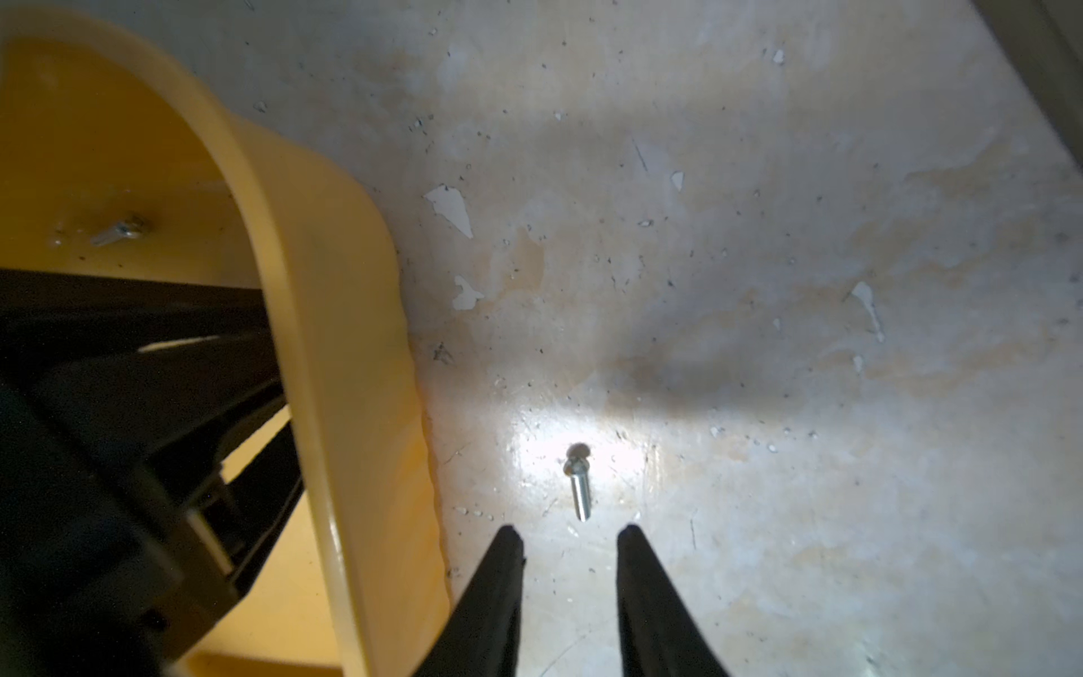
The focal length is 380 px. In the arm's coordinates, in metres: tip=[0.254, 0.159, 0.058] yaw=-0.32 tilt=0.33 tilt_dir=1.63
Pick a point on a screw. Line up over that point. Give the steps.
Screw: pixel (577, 466)
Where the gripper would land: (566, 456)
Gap right in the picture: about 0.004 m
Gap up in the picture: about -0.003 m
Picture right, in the arm's axes = (cos(yaw), sin(yaw)) = (cos(-0.32), sin(-0.32)) = (0.949, -0.315)
Picture up, in the arm's axes = (-sin(yaw), cos(yaw)) = (0.315, 0.949)
Move = gap right * picture right + gap up * picture up = 0.004 * (0.949, -0.315) + (-0.003) * (0.315, 0.949) = (0.003, -0.004) m
New position = tip + move = (0.254, 0.159) + (0.003, -0.004) = (0.257, 0.155) m
Length of the move = sqrt(0.003^2 + (-0.004)^2) = 0.005 m
Lined up already (within 0.02 m)? 0.005 < 0.02, so yes
